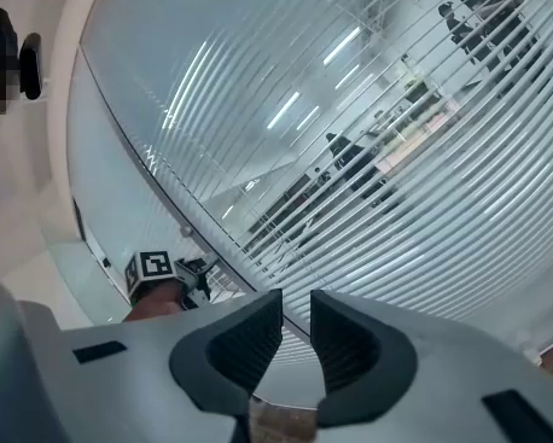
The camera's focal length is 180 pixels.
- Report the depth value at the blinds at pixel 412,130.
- 0.191 metres
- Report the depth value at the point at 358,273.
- 0.325 metres
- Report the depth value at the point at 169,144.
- 0.372 metres
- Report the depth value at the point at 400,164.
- 0.218 metres
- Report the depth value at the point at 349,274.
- 0.334 metres
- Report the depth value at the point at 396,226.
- 0.260 metres
